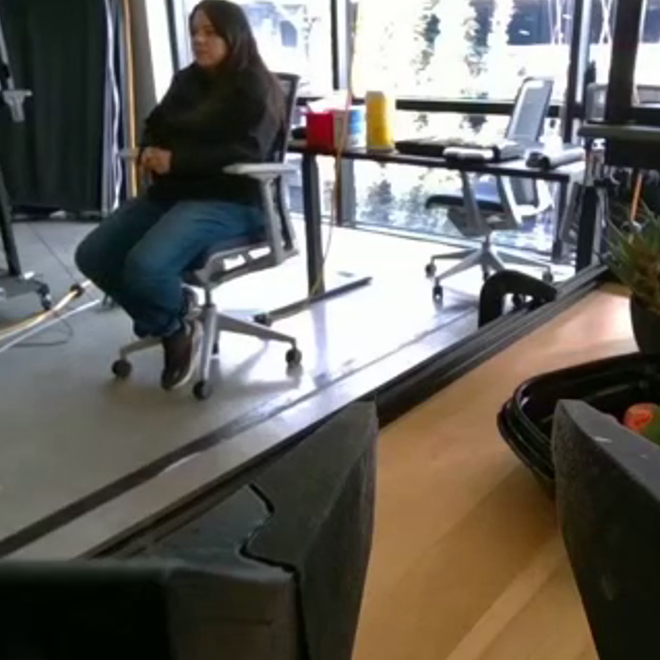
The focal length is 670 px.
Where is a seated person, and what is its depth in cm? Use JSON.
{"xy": [193, 166], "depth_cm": 212.5}
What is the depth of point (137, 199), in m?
2.288
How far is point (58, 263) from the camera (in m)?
3.664
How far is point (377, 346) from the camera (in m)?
2.738
